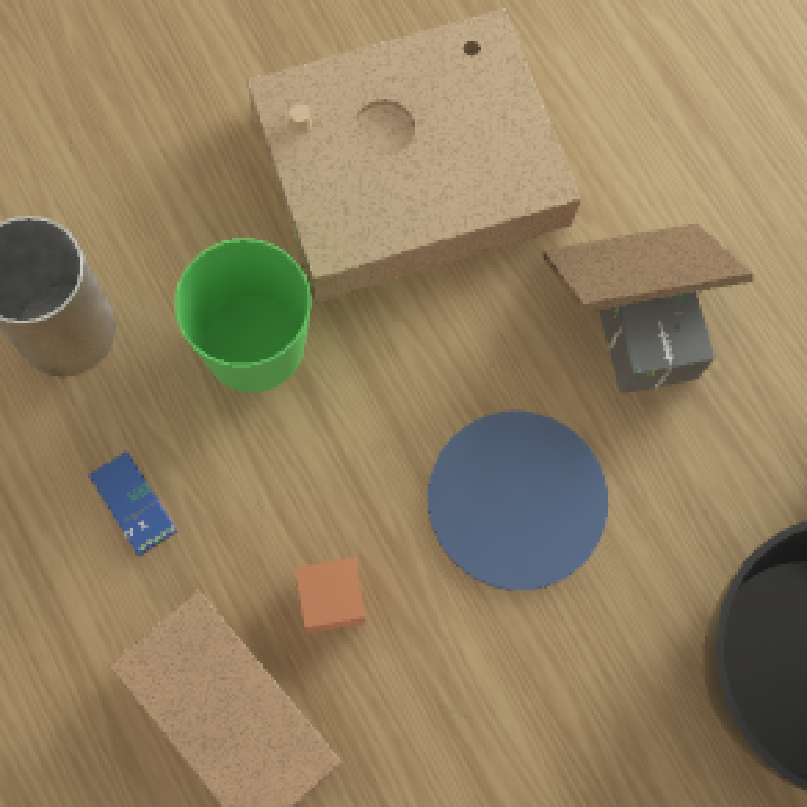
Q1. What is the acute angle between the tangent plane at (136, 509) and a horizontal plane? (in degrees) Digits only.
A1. 0

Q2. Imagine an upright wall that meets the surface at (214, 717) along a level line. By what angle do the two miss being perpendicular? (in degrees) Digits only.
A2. 0

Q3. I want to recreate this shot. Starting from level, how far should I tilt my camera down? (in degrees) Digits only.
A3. 75

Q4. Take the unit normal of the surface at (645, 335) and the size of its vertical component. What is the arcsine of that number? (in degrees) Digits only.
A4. 90

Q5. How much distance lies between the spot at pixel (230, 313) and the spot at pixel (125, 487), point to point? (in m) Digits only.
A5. 0.118

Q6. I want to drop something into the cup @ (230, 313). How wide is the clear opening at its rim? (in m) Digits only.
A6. 0.070

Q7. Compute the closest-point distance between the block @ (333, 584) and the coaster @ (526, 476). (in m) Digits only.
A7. 0.048

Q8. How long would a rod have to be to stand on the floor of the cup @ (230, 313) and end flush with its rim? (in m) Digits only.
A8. 0.071

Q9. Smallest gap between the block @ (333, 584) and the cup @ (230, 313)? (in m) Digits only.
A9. 0.106

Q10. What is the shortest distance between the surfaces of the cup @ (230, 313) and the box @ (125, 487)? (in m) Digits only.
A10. 0.065

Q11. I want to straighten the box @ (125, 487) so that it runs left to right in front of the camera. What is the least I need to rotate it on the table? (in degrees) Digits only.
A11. 56

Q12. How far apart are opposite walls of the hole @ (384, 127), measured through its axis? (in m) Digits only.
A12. 0.036

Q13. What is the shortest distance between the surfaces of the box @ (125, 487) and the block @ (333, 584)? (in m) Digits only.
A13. 0.072

